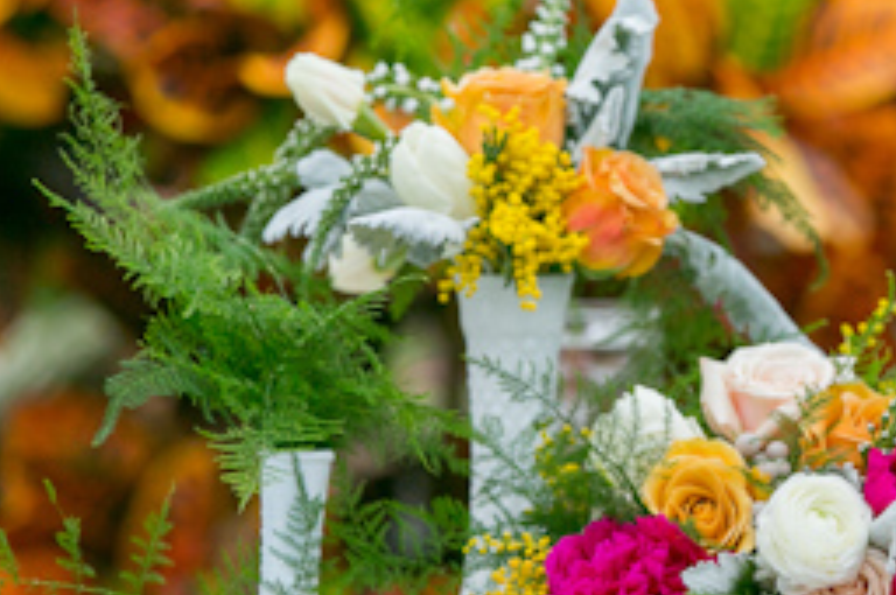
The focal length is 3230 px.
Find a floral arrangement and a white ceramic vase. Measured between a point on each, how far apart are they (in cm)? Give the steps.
Floral arrangement: at (817, 561), depth: about 150.4 cm
White ceramic vase: at (509, 397), depth: about 165.0 cm
Difference across the image: about 17.3 cm
Depth difference = 165.0 - 150.4 = 14.6 cm
Straight-line distance = sqrt(difference across the image^2 + depth difference^2) = sqrt(17.3^2 + 14.6^2) = 22.6 cm
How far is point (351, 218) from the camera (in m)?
1.610
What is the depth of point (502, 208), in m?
1.592
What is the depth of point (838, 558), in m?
1.504
